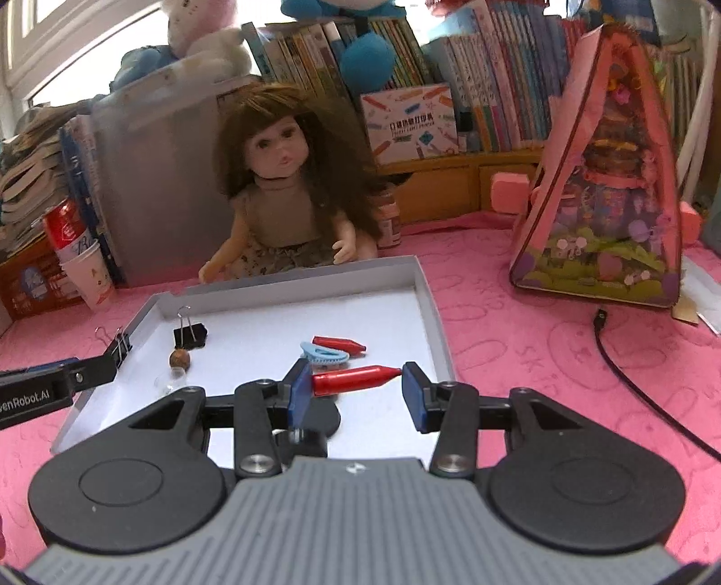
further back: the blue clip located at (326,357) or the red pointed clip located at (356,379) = blue clip
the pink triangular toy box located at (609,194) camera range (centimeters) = 22.0
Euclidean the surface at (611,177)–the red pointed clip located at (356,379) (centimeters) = 26.1
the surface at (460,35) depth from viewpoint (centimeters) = 33.3
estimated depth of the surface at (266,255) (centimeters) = 39.8
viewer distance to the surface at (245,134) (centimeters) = 29.6
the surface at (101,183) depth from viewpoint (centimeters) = 39.6
